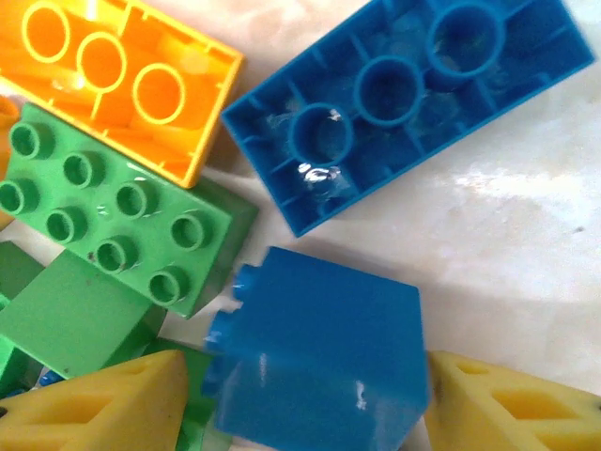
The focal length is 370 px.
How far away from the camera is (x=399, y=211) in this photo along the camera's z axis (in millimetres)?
98

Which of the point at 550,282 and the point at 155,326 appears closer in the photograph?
the point at 550,282

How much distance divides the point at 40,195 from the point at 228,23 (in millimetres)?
69

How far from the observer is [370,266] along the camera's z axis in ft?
0.336

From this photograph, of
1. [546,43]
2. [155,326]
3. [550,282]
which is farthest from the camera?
[155,326]

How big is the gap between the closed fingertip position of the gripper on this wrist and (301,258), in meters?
0.028

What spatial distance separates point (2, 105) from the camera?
11.5 cm

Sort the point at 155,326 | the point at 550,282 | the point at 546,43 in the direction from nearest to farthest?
the point at 546,43 → the point at 550,282 → the point at 155,326

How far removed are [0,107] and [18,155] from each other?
0.112 feet

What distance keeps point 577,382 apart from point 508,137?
0.067 m

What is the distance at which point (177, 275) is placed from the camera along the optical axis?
93 mm

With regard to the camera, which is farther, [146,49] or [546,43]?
[146,49]

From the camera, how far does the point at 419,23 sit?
0.081 metres

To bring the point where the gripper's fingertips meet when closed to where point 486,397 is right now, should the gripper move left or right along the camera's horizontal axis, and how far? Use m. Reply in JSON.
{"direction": "right", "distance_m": 0.033}

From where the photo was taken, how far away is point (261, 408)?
0.255 ft

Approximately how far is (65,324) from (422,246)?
96mm

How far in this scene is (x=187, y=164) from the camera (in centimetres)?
9.6

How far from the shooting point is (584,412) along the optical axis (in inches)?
2.44

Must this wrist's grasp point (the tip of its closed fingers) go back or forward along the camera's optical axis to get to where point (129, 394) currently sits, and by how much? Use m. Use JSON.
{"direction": "back", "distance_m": 0.025}

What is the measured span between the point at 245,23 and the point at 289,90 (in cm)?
2.8

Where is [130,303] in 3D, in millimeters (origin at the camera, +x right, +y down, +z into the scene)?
(-48, 21, 102)

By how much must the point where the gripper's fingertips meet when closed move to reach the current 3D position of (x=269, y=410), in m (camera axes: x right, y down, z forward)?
(-0.007, 0.003, -0.016)

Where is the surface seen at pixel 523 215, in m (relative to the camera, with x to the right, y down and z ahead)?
(0.056, -0.003, 0.092)

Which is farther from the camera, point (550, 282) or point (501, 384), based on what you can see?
point (550, 282)

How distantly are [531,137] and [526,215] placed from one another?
1.9cm

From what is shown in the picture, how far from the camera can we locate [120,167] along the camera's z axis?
0.093 metres

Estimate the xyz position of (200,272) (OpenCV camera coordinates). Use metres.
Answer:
(-0.026, 0.011, 0.095)
